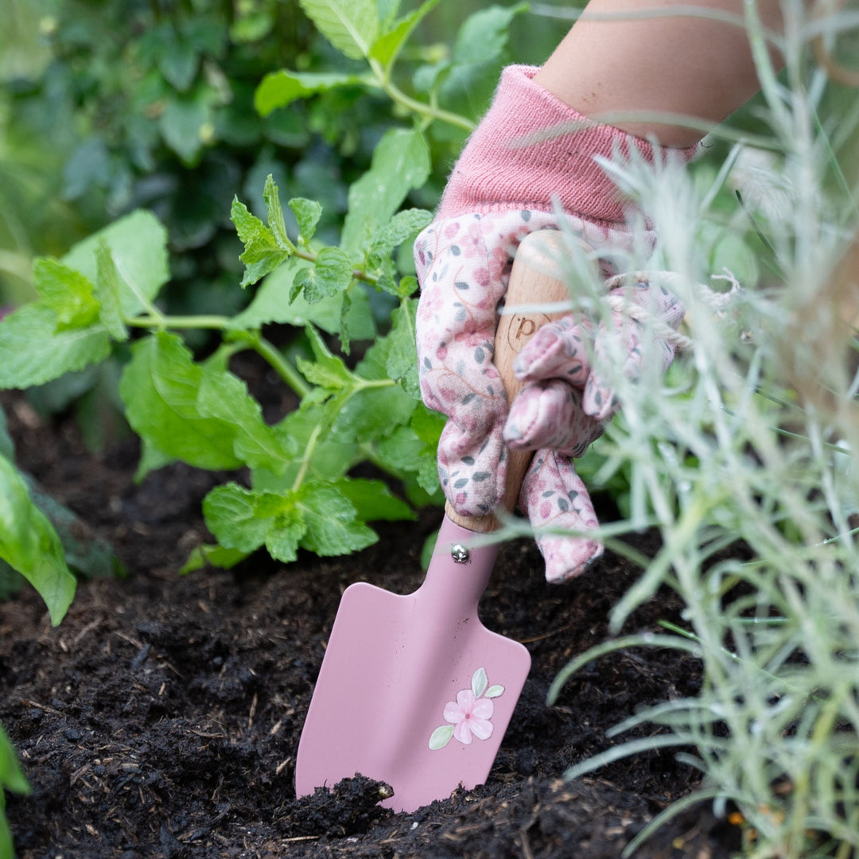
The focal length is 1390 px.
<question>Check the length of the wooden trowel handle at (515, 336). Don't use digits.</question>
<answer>Four inches.</answer>
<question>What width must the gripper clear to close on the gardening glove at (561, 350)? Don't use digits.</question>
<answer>Three inches.</answer>
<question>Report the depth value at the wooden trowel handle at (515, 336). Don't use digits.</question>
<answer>Seventeen inches.</answer>
